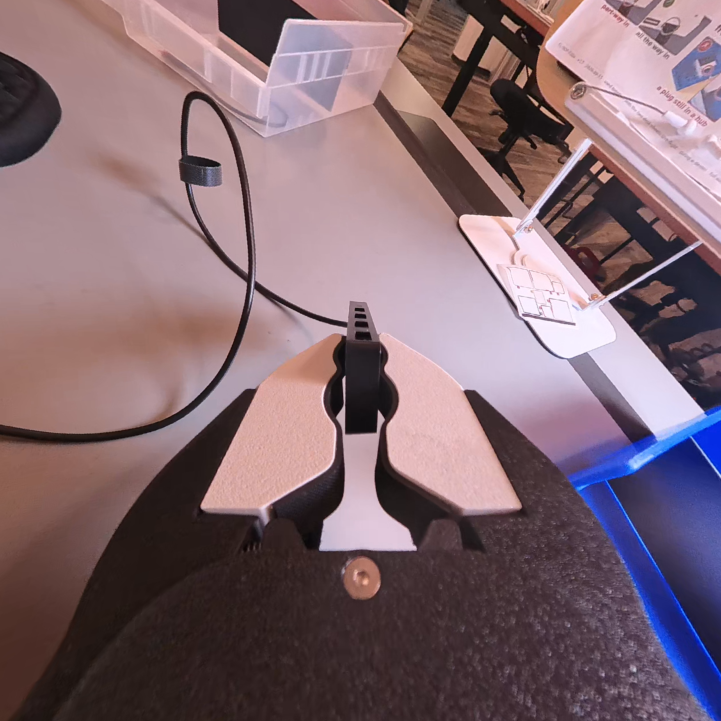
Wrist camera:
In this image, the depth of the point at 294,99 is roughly 34cm.
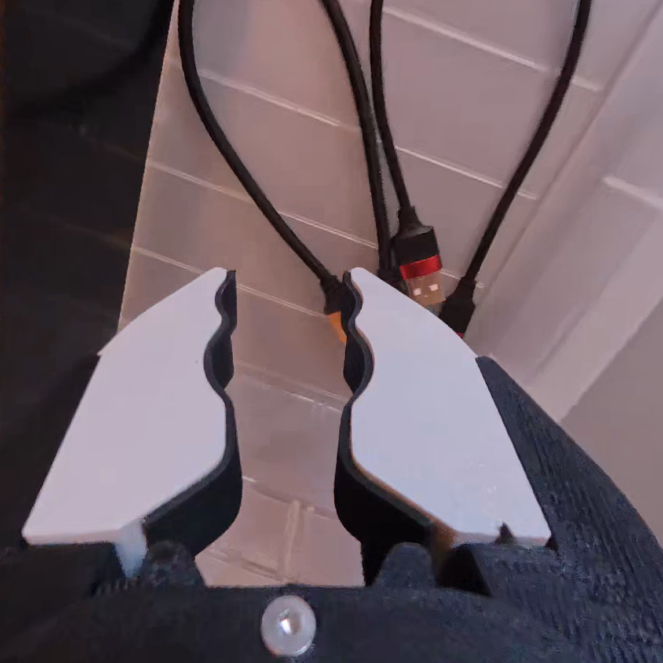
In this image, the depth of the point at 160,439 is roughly 7cm.
